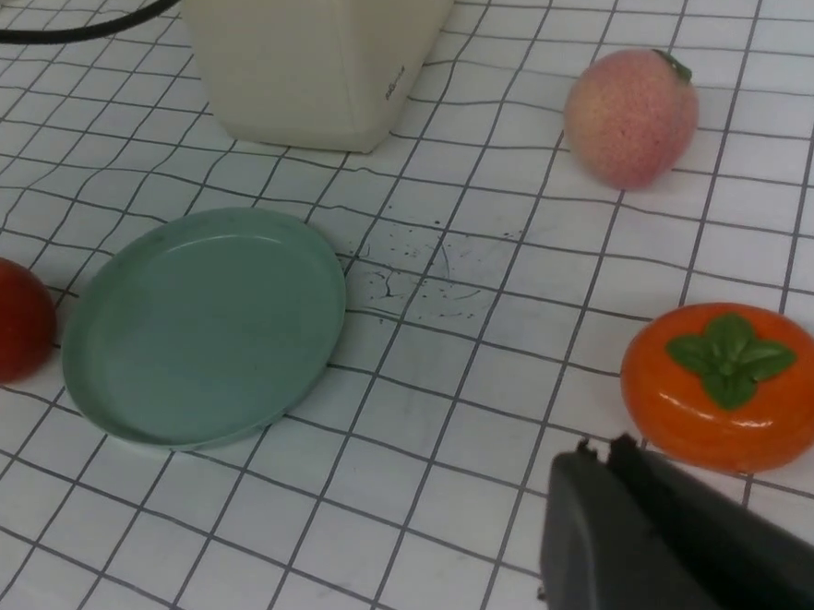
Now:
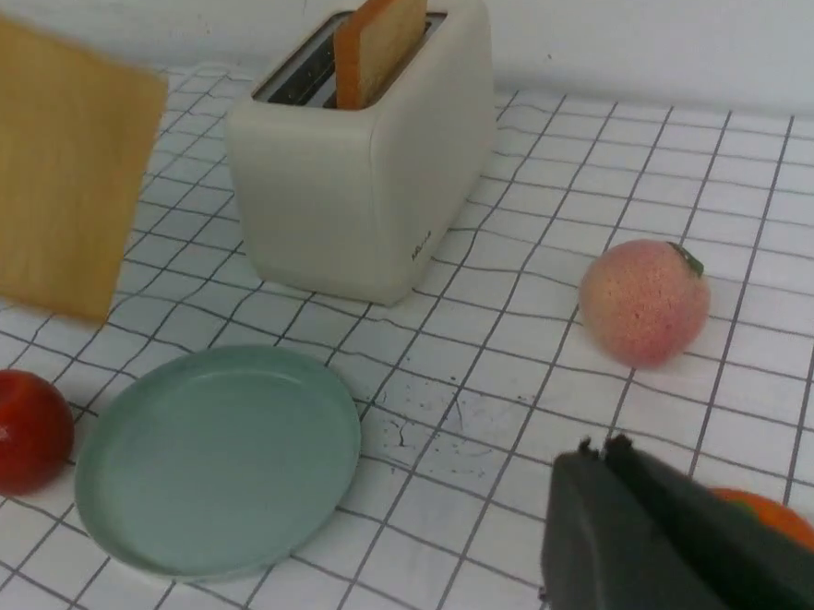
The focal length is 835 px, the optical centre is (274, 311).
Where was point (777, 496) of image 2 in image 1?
[773, 305]
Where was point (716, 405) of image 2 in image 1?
[709, 221]
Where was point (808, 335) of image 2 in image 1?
[803, 137]
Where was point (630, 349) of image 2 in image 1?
[618, 170]
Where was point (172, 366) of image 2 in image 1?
[148, 239]
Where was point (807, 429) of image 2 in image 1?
[802, 236]
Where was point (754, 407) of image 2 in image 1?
[748, 218]
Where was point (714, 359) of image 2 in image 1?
[706, 173]
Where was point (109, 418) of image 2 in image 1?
[90, 298]
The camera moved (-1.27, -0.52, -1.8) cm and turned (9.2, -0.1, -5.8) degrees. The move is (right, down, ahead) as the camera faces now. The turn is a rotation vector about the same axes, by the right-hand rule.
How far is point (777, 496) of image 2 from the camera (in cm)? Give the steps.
In image 1: (773, 305)
Lens distortion: small
Without the rotation = (773, 305) rotated by (-9.2, 0.1, 5.8) degrees = (775, 492)
Shift in y = 492 - 496 = -4 px, too small to triangulate
Estimated depth: about 45.7 cm
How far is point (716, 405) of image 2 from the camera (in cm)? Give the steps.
In image 1: (709, 221)
Lens distortion: small
Without the rotation = (709, 221) rotated by (-9.2, 0.1, 5.8) degrees = (711, 400)
Shift in x = 711 - 716 = -5 px, too small to triangulate
Estimated depth: about 50.9 cm
